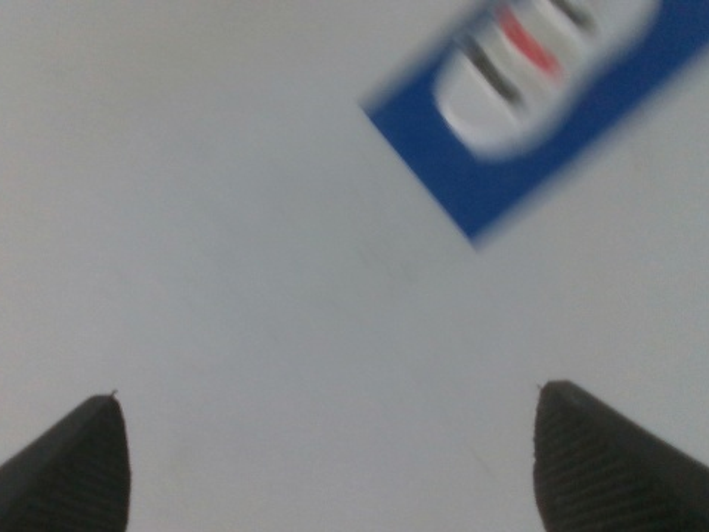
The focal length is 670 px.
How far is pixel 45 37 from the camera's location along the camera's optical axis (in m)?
0.437

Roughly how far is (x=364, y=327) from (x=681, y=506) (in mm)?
272

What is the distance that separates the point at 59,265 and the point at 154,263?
68 millimetres

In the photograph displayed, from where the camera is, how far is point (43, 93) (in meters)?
0.432

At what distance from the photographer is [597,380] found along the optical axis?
319mm

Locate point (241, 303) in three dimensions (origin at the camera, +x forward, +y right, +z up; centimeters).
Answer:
(37.4, -6.4, -2.1)

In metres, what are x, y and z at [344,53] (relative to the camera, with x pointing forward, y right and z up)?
(0.374, -0.005, 0.118)

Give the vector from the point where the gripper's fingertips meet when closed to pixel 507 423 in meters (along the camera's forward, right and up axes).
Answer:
(0.207, 0.076, -0.046)

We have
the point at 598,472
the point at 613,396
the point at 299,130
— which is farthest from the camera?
the point at 299,130

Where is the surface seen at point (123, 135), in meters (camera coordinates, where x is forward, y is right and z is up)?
(0.412, -0.144, 0.082)

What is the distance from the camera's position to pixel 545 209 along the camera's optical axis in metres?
0.331

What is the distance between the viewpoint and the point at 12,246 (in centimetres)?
42.3

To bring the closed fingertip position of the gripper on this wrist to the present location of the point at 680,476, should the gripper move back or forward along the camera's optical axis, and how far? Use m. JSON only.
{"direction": "back", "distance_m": 0.033}

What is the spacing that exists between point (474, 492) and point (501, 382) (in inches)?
2.14

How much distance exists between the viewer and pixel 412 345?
34.1cm

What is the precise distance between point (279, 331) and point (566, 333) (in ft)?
0.481

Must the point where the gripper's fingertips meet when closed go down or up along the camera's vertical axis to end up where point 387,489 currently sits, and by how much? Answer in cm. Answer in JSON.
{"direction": "down", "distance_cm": 8.2}

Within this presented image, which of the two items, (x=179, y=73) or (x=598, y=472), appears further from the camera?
(x=179, y=73)

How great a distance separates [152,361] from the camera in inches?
15.14

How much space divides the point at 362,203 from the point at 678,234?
0.496 feet

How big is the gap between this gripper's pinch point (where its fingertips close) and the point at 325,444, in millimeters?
236

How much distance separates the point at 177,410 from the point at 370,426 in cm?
11.3

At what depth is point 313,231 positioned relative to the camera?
0.365 m

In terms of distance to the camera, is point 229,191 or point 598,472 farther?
point 229,191

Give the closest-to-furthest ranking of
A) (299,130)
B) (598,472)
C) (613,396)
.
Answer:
1. (598,472)
2. (613,396)
3. (299,130)

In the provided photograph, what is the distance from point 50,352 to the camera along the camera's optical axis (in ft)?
1.323

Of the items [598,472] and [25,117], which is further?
[25,117]
